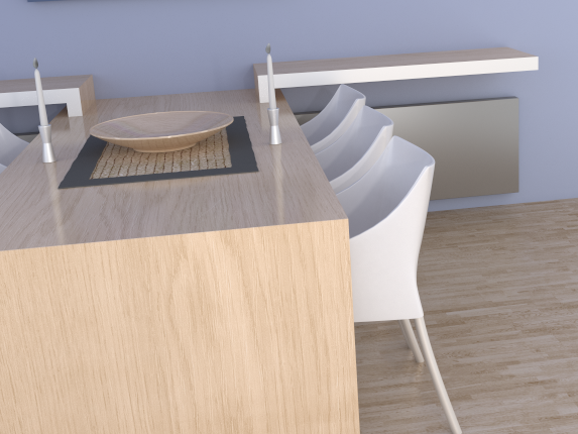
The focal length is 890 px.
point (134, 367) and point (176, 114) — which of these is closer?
point (134, 367)

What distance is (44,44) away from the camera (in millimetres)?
4309

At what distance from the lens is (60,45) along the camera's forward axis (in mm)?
4316

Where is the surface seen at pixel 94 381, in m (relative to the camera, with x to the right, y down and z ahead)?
(-0.48, 0.40, 2.27)

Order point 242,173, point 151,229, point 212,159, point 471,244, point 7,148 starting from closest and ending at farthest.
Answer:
point 151,229, point 242,173, point 212,159, point 7,148, point 471,244

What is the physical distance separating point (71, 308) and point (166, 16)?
7.89ft

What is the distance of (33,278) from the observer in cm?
219

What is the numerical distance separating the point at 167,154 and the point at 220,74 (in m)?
1.44

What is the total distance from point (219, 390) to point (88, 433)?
341 mm

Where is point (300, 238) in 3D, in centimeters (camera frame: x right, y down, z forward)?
(3, 5, 222)

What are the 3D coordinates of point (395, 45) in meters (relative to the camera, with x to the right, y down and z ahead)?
(0.54, -0.86, 4.44)

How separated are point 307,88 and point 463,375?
6.59 ft

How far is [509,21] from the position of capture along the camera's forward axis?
4454 mm

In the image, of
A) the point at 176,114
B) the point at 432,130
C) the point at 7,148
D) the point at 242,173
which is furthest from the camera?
the point at 432,130

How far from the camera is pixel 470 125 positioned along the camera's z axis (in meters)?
4.51

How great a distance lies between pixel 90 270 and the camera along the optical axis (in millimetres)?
2196

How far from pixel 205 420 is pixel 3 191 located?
3.13 ft

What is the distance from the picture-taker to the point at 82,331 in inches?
88.1

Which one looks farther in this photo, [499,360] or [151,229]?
[499,360]

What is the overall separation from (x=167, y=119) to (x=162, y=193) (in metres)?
0.86

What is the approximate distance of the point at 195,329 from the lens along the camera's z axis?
7.42 feet

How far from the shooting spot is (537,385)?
280cm
